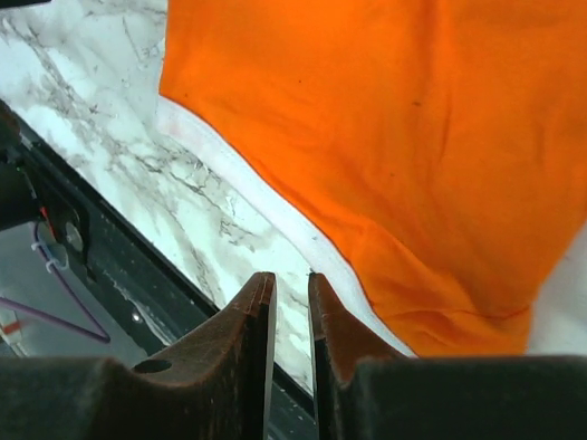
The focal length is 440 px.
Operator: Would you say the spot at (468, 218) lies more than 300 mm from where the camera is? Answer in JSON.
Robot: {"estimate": false}
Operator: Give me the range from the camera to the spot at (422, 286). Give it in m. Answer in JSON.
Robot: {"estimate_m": 0.161}
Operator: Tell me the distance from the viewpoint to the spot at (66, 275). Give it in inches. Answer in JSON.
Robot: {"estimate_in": 20.0}
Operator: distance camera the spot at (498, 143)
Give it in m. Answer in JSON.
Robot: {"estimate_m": 0.128}
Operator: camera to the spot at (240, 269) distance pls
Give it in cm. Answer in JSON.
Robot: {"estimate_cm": 26.8}
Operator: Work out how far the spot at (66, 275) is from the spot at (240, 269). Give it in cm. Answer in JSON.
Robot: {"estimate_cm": 33.2}
